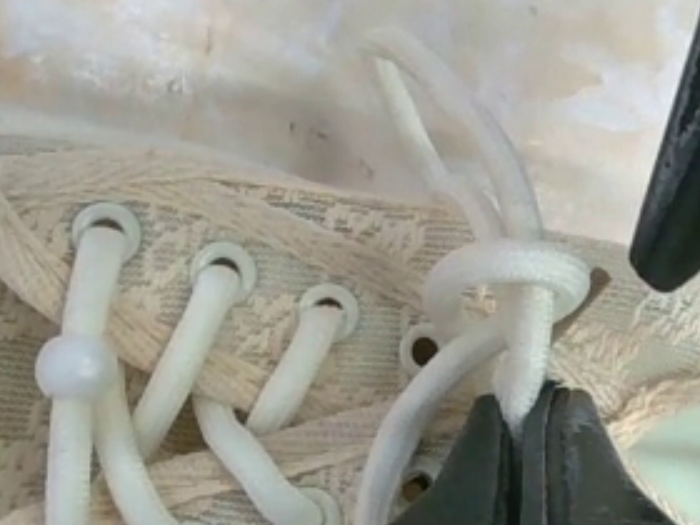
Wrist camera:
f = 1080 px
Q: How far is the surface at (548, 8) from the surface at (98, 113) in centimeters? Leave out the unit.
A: 9.9
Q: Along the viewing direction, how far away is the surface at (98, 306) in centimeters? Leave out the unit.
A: 14.6
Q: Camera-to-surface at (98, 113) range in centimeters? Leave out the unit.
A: 20.5
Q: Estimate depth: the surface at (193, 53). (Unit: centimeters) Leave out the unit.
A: 21.2
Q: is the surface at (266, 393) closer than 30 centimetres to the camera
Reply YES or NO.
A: YES.
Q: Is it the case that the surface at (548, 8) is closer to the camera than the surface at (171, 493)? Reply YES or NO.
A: NO.
